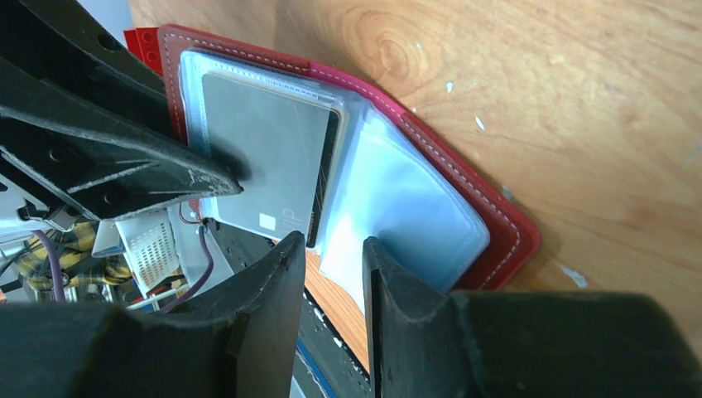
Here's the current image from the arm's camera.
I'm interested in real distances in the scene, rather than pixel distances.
Distance of pixel <689, 230> relative to pixel <247, 128>?
Answer:
5.3 inches.
Could you tell me how far apart pixel <673, 104> and pixel <232, 273> really are?
Answer:
16.2 inches.
Who is nearer to the camera, pixel <689, 230> or pixel <434, 212>?
Answer:
Pixel <689, 230>.
Pixel <167, 150> is how far from the camera?
Answer:
5.8 inches.
how far away is pixel <232, 273> from the camera in this shot
Answer:
16.2 inches.
So which is further, pixel <673, 104> or pixel <247, 128>?
Answer:
Pixel <247, 128>.
